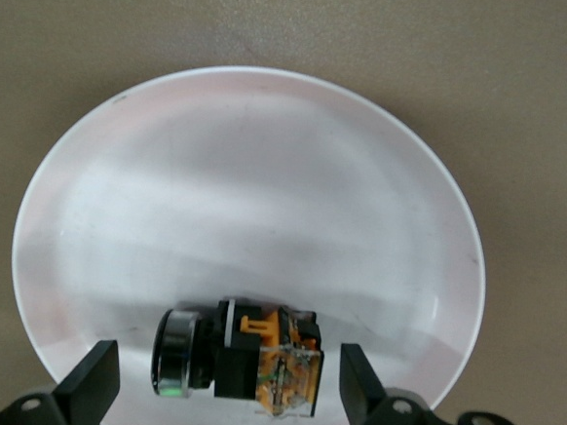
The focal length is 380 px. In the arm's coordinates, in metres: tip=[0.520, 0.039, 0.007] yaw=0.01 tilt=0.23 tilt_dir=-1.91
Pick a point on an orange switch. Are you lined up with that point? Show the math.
Orange switch: at (241, 361)
Going straight down, the gripper lands at: (232, 352)
Gap right in the picture ≈ 0.006 m
Gap up in the picture ≈ 0.009 m, after correcting for the viewing angle (in raw pixels, the point is below the landing spot)
Picture right, in the arm's axes = (cos(yaw), sin(yaw)) = (cos(0.01), sin(0.01)) = (1.000, 0.010)
Picture up, in the arm's axes = (-sin(yaw), cos(yaw)) = (-0.010, 1.000)
Move = gap right · picture right + gap up · picture up = 0.006 · (1.000, 0.010) + 0.009 · (-0.010, 1.000) = (0.006, 0.009) m
Target = tip + move = (0.520, 0.039) + (0.006, 0.009) = (0.526, 0.048) m
Distance to move = √(0.006² + 0.009²) = 0.011 m
Lined up (within 0.02 m)? 0.011 < 0.02, so yes
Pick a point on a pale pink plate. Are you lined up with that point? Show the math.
Pale pink plate: at (237, 174)
Going straight down, the gripper lands at: (232, 352)
Gap right in the picture ≈ 0.004 m
Gap up in the picture ≈ 0.076 m
Picture right, in the arm's axes = (cos(yaw), sin(yaw)) = (cos(0.01), sin(0.01)) = (1.000, 0.010)
Picture up, in the arm's axes = (-sin(yaw), cos(yaw)) = (-0.010, 1.000)
Move = gap right · picture right + gap up · picture up = 0.004 · (1.000, 0.010) + 0.076 · (-0.010, 1.000) = (0.003, 0.076) m
Target = tip + move = (0.520, 0.039) + (0.003, 0.076) = (0.523, 0.115) m
Distance to move = √(0.003² + 0.076²) = 0.076 m
Lined up (within 0.02 m)? 0.076 ≥ 0.02, so no
